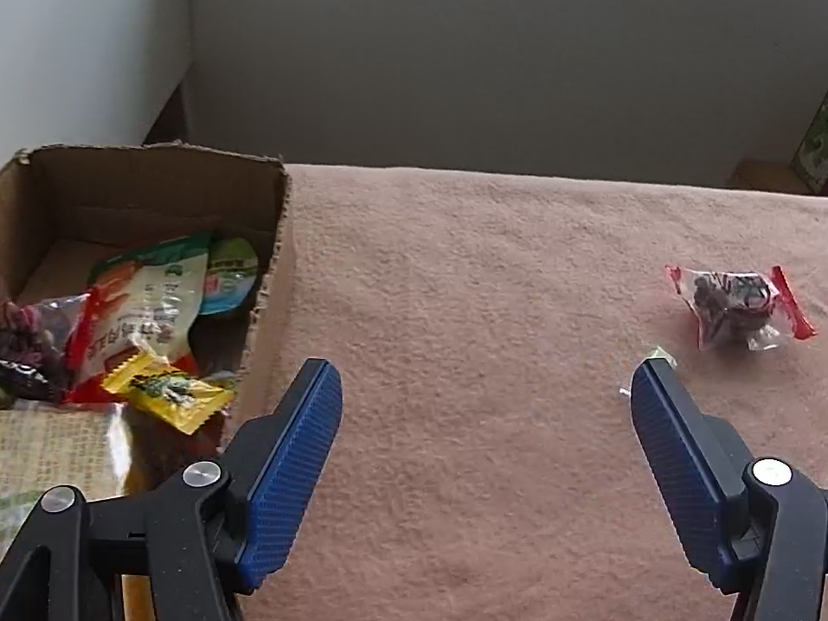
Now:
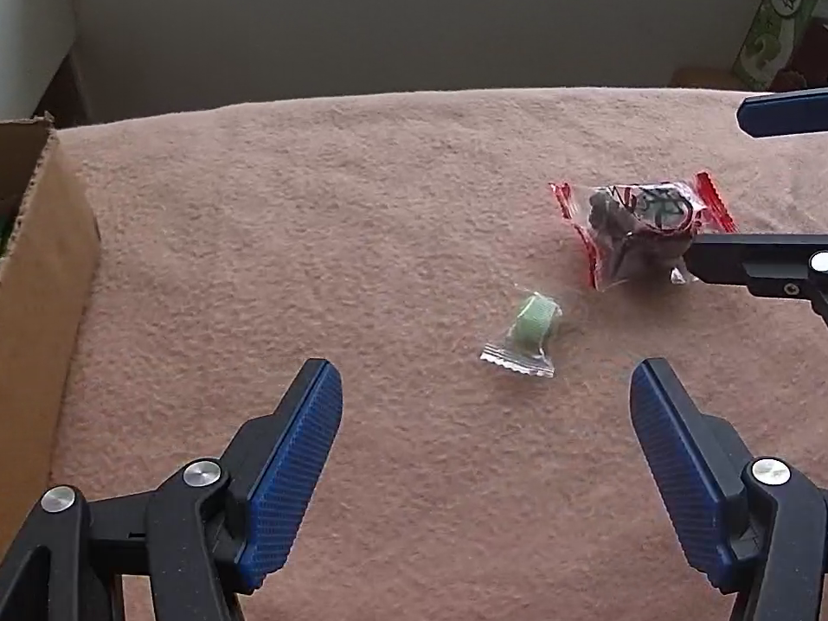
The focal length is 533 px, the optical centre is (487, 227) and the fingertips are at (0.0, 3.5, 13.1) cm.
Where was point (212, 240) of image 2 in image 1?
[402, 281]
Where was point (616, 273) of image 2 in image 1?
[713, 338]
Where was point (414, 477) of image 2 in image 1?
[569, 475]
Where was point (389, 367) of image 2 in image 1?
[551, 393]
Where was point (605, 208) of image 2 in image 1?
[707, 289]
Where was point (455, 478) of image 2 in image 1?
[598, 477]
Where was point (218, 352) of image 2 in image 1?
[415, 371]
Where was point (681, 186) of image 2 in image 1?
[762, 275]
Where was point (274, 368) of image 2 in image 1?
[462, 387]
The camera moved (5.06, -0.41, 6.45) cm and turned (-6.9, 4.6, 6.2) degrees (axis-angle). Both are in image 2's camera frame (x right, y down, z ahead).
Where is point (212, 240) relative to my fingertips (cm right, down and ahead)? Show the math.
In image 1: (402, 281)
Lens distortion: too large to triangulate
Estimated depth ≈ 20.0 cm
Right of the camera ≈ -11.4 cm
Down from the camera ≈ 0.5 cm
Offset = (right, down, depth) - fingertips = (-11.4, 0.5, 20.0) - (0.0, 3.5, 13.1) = (-11.4, -3.0, 6.9) cm
Is that point where the fingertips would close? no
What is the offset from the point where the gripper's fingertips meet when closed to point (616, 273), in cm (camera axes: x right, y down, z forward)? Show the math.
In image 1: (713, 338)
Lens distortion: too large to triangulate
Estimated depth ≈ 21.4 cm
Right of the camera = (x - centre x) × depth / focal length = (616 - 487) × 21.4 / 533 = 5.2 cm
Down from the camera = (y - centre y) × depth / focal length = (273 - 227) × 21.4 / 533 = 1.8 cm
Offset = (right, down, depth) - fingertips = (5.2, 1.8, 21.4) - (0.0, 3.5, 13.1) = (5.2, -1.7, 8.3) cm
Is that point where the fingertips would close? no
